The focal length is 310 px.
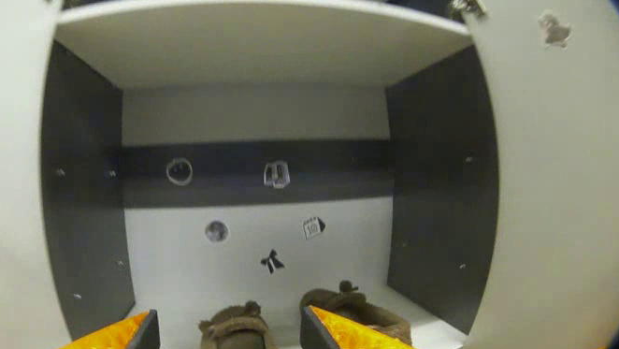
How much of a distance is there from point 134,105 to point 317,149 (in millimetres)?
318

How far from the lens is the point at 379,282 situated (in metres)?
0.534

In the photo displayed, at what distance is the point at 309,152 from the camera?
497mm

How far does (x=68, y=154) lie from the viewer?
0.231 m

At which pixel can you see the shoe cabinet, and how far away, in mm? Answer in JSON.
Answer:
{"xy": [256, 34], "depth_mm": 311}

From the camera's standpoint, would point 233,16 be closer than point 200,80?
Yes

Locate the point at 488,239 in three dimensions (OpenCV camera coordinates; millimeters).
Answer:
(230, 85, 317)

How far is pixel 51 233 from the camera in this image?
0.611ft

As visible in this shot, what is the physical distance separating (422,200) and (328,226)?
16.6cm

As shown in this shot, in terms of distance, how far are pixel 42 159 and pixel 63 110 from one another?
0.237ft

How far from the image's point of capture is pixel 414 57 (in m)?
0.399

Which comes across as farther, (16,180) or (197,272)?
(197,272)

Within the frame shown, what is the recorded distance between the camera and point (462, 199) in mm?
372

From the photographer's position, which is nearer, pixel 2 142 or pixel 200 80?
pixel 2 142

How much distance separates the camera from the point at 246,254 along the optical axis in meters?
0.463

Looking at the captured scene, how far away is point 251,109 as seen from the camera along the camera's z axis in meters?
0.471

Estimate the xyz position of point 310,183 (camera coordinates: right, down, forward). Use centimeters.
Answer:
(0.3, 1.7, 49.6)

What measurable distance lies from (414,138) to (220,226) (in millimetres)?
357
